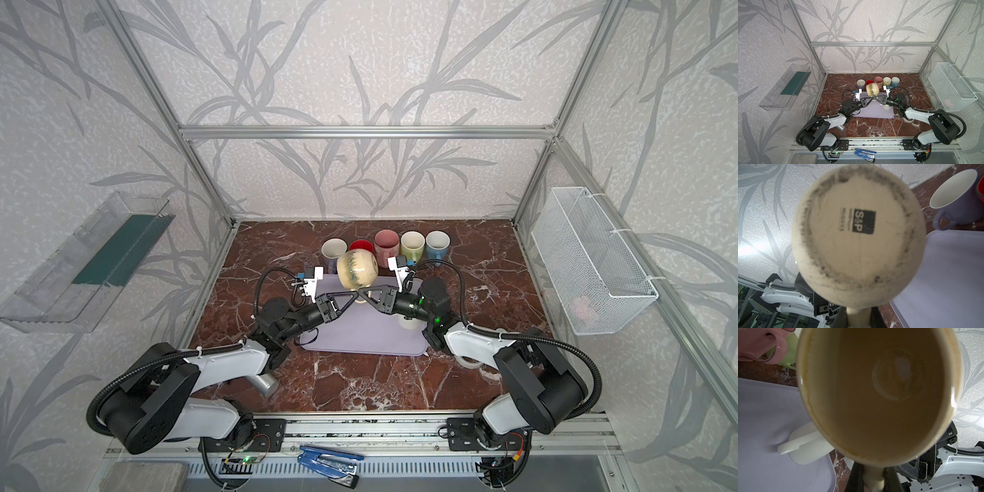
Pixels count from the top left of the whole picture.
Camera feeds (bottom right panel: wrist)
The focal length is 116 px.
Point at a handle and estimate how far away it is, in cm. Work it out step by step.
Position in the image: (873, 479)
Edge pixels: (862, 478), (884, 480)
Size in pixels = sqrt((884 - 862)**2 + (480 - 478)**2) = 22 px
True size ~ 1.2 cm
Distance = focal length * true size / size in pixels = 116 * 1.2 / 22 = 6.3 cm
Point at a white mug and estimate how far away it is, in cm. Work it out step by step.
Position in the image: (806, 446)
Edge pixels: (791, 433), (814, 460)
Size in pixels = sqrt((814 - 791)**2 + (460 - 433)**2) = 35 px
True size ~ 7.6 cm
Distance = focal length * true size / size in pixels = 116 * 7.6 / 35 = 25.2 cm
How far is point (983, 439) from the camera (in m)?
0.641
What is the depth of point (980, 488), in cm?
32.3
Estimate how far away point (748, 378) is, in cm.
23.2
